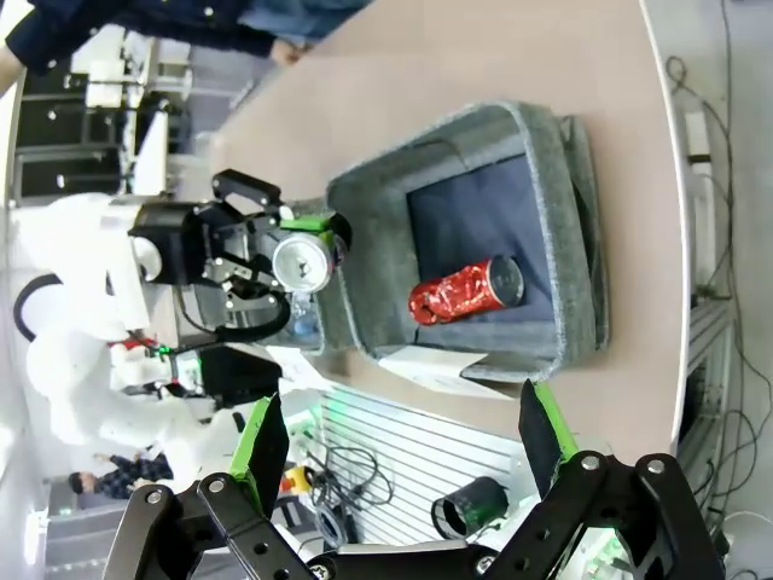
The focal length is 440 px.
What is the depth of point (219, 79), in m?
3.680
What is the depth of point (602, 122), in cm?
34.4
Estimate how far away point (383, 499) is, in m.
0.925
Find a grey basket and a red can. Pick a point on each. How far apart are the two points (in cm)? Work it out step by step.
Grey basket: at (489, 133), depth ≈ 37.2 cm
Red can: at (489, 284), depth ≈ 41.1 cm
Gap in the image plane ≈ 13.6 cm
Depth gap = 41.1 − 37.2 = 3.9 cm
Distance = √(gap in the image plane² + depth gap²) = √(13.6² + 3.9²) = 14.1 cm
